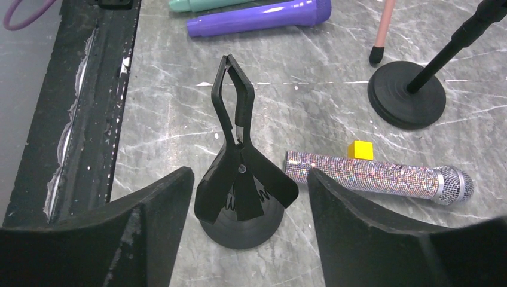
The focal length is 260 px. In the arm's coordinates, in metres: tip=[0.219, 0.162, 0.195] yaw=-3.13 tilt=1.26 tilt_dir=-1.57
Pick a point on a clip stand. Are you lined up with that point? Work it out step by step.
Clip stand: at (245, 192)
Spot straight below the gripper: (248, 174)
Error right in the picture ~ -0.002 m
Error up in the picture ~ -0.014 m
Picture right, in the arm's axes = (cos(yaw), sin(yaw)) = (cos(-3.13), sin(-3.13)) = (-1.000, -0.012)
Picture up, in the arm's axes = (-sin(yaw), cos(yaw)) = (0.012, -1.000)
Move = error right * picture right + error up * picture up = -0.002 * (-1.000, -0.012) + (-0.014) * (0.012, -1.000) = (0.002, 0.014) m
New position = tip + move = (0.219, 0.162) + (0.002, 0.014) = (0.221, 0.176) m
Distance to move = sqrt(0.002**2 + 0.014**2) = 0.014 m
Lined up (within 0.02 m)? 0.014 < 0.02, so yes
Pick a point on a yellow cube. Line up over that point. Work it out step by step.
Yellow cube: at (360, 147)
Spot straight below the gripper: (248, 174)
Error right in the picture ~ 0.146 m
Error up in the picture ~ 0.082 m
Picture right, in the arm's axes = (cos(yaw), sin(yaw)) = (cos(-3.13), sin(-3.13)) = (-1.000, -0.012)
Picture up, in the arm's axes = (-sin(yaw), cos(yaw)) = (0.012, -1.000)
Move = error right * picture right + error up * picture up = 0.146 * (-1.000, -0.012) + 0.082 * (0.012, -1.000) = (-0.145, -0.084) m
New position = tip + move = (0.219, 0.162) + (-0.145, -0.084) = (0.074, 0.078) m
Distance to move = sqrt((-0.145)**2 + (-0.084)**2) = 0.168 m
Lined up to begin with (within 0.02 m)? 0.168 >= 0.02, so no
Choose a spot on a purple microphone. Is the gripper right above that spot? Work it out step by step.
Purple microphone: at (303, 13)
Spot straight below the gripper: (248, 174)
Error right in the picture ~ 0.083 m
Error up in the picture ~ 0.305 m
Picture right, in the arm's axes = (cos(yaw), sin(yaw)) = (cos(-3.13), sin(-3.13)) = (-1.000, -0.012)
Picture up, in the arm's axes = (-sin(yaw), cos(yaw)) = (0.012, -1.000)
Move = error right * picture right + error up * picture up = 0.083 * (-1.000, -0.012) + 0.305 * (0.012, -1.000) = (-0.079, -0.306) m
New position = tip + move = (0.219, 0.162) + (-0.079, -0.306) = (0.140, -0.144) m
Distance to move = sqrt((-0.079)**2 + (-0.306)**2) = 0.316 m
Lined up (within 0.02 m)? 0.316 >= 0.02, so no
